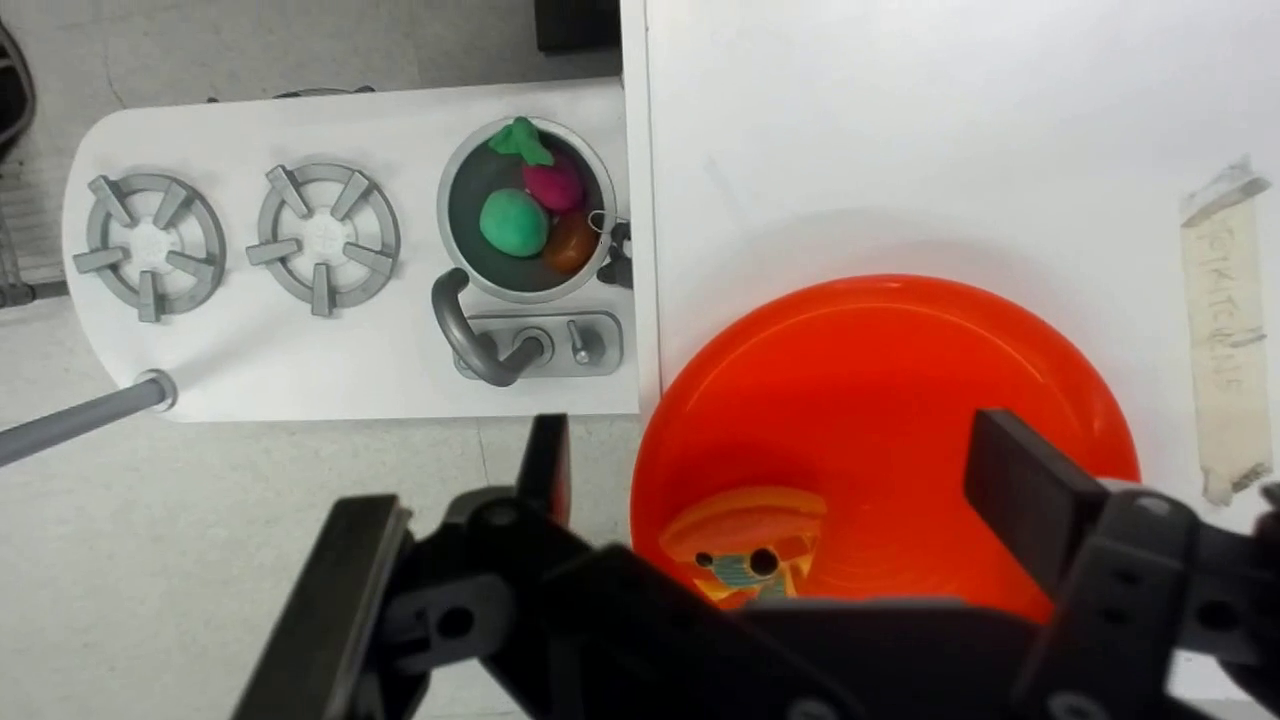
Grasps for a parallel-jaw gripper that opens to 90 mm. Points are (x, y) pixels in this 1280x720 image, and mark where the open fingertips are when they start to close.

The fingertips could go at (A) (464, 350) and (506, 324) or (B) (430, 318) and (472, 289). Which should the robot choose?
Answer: B

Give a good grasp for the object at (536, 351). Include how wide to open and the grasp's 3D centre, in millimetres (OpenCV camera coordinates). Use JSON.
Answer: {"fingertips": [[453, 358], [496, 319]], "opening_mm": 46, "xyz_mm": [-123, -16, 554]}

